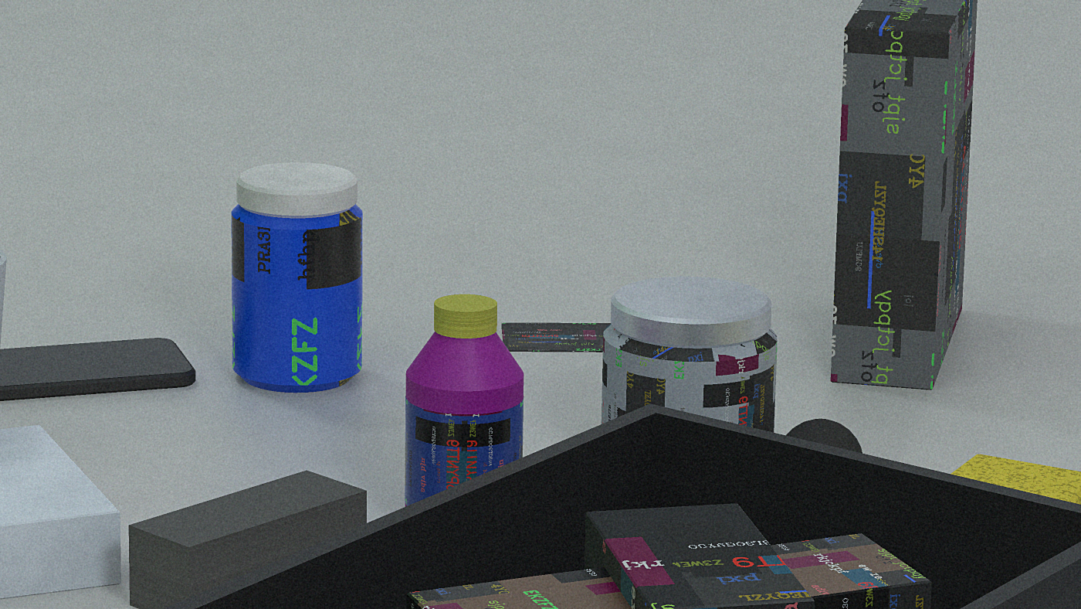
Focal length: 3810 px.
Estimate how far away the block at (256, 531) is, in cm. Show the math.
Actual size ~ 11.9 cm
Endpoints: (129, 571), (366, 498)
Apparent size = sqrt((366 - 129)**2 + (571 - 498)**2) = 248 px
Distance = focal length * actual size / apparent size = 3810 * 11.9 / 248 = 182.8 cm
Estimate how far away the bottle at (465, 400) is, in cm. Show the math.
Actual size ~ 5.6 cm
Endpoints: (405, 400), (522, 401)
Apparent size = sqrt((522 - 405)**2 + (401 - 400)**2) = 117 px
Distance = focal length * actual size / apparent size = 3810 * 5.6 / 117 = 182.4 cm
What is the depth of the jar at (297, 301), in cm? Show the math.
Actual size ~ 12.4 cm
Endpoints: (297, 162), (297, 392)
Apparent size = 392 - 162 = 230 px
Distance = focal length * actual size / apparent size = 3810 * 12.4 / 230 = 205.4 cm
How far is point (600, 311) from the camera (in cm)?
219.8
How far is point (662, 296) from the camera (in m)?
1.882
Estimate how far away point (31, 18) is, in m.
2.939
